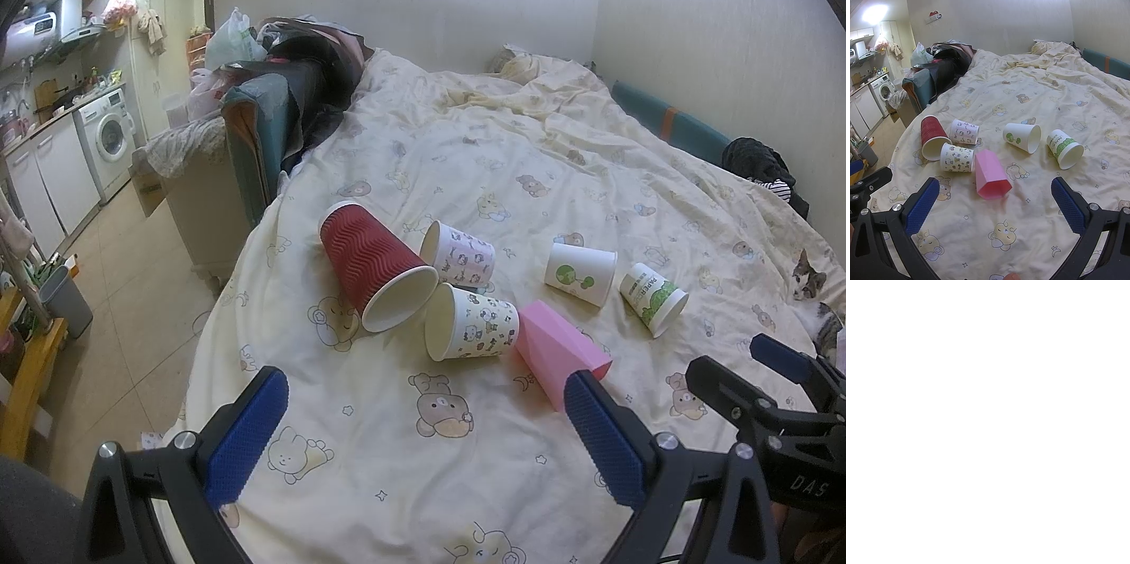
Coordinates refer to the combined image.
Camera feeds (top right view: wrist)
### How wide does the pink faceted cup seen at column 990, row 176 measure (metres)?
Close to 0.058 metres.

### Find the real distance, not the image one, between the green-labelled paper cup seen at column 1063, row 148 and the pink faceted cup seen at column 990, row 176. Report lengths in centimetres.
It's about 16.5 centimetres.

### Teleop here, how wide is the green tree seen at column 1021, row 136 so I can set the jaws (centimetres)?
Looks like 6.0 centimetres.

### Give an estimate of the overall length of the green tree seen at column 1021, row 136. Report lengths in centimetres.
I make the green tree seen at column 1021, row 136 about 9.9 centimetres.

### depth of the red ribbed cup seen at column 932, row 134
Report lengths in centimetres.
The camera is 32.2 centimetres from the red ribbed cup seen at column 932, row 134.

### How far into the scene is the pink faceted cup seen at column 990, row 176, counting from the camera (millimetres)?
It's 237 millimetres away.

